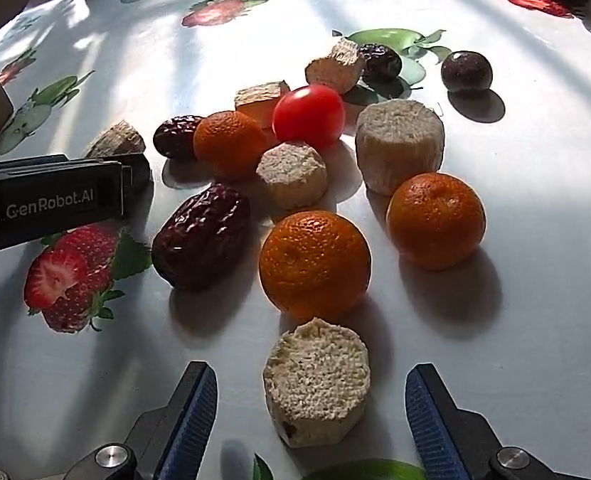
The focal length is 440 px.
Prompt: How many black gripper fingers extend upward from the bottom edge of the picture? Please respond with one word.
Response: Two

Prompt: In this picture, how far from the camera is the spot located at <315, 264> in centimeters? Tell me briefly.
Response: It's roughly 13 centimeters from the lens.

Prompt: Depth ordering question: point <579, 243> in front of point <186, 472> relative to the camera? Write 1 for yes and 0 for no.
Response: 0

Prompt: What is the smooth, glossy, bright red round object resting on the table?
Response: It appears to be a small tomato.

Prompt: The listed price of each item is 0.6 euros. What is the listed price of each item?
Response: The listed price of each item is 0.6 euros.

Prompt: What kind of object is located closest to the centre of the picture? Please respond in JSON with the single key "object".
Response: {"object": "small orange citrus fruit"}

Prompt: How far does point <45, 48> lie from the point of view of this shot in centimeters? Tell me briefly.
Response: 40 centimeters or so.

